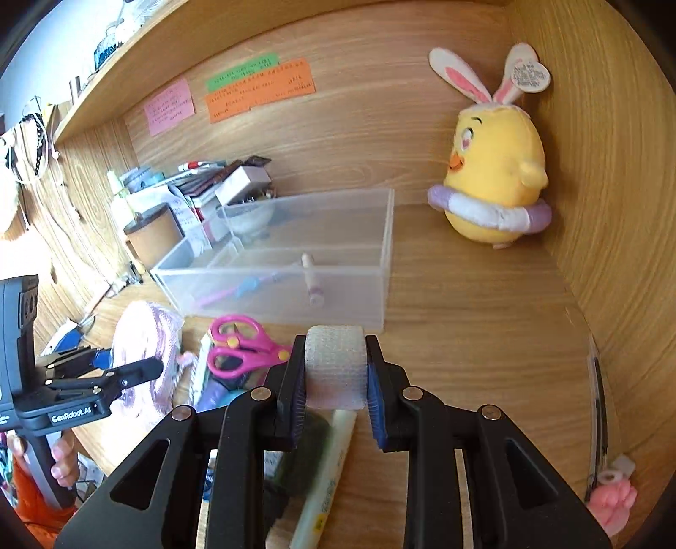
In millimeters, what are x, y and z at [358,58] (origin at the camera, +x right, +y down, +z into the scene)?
(38, -325, 278)

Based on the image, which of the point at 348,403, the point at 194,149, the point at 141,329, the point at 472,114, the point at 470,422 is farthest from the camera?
the point at 194,149

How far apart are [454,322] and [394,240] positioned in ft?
0.517

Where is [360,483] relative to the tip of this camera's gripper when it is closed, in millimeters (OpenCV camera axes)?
(17, 93, 1)

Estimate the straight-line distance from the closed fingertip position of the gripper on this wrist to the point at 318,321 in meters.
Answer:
0.109

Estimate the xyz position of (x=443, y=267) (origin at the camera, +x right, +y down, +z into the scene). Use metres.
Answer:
(0.126, -0.016, 0.279)

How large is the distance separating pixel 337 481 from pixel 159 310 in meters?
0.180

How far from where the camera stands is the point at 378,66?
0.920ft

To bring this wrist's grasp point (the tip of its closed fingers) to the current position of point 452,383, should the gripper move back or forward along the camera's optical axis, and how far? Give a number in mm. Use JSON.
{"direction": "forward", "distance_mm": 44}

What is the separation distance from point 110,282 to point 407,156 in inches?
25.41

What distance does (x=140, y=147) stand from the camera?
0.434m

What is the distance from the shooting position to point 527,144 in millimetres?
182

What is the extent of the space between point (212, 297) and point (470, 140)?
1.070 feet

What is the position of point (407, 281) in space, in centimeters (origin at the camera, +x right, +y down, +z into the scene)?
(8.0, 0.1, 27.3)

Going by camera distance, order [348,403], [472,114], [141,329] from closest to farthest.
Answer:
[348,403] → [141,329] → [472,114]

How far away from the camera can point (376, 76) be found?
0.293 meters

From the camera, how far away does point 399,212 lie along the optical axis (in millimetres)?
402

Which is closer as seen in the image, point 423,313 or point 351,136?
point 423,313

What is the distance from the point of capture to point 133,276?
0.416 meters

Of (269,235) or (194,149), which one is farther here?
(194,149)

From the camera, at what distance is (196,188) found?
14.56 inches

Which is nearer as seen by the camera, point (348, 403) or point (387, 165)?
point (348, 403)

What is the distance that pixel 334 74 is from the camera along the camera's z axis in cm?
30.3

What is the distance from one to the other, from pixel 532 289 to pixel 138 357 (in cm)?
38.9

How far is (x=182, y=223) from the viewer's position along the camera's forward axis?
407 millimetres

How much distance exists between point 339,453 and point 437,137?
0.410 metres

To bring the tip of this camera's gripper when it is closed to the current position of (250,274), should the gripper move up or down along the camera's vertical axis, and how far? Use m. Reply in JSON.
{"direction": "up", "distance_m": 0.042}
